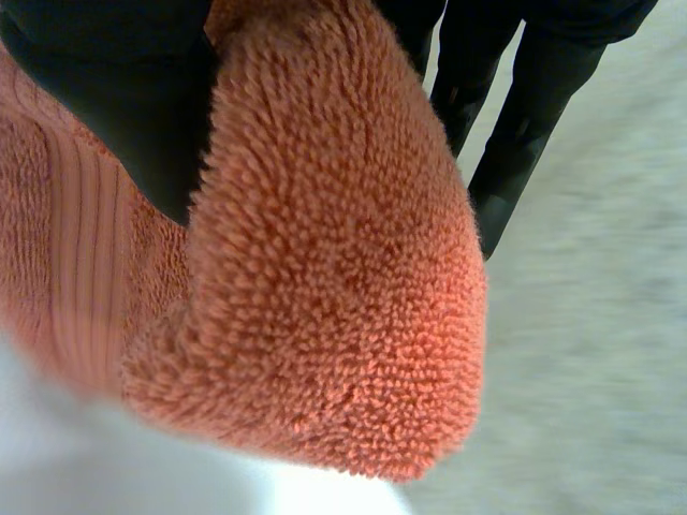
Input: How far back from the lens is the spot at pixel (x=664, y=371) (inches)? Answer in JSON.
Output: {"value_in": 18.2}
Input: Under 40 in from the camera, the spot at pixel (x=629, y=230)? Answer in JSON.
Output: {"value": true}
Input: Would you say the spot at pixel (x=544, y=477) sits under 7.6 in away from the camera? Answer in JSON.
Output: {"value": false}
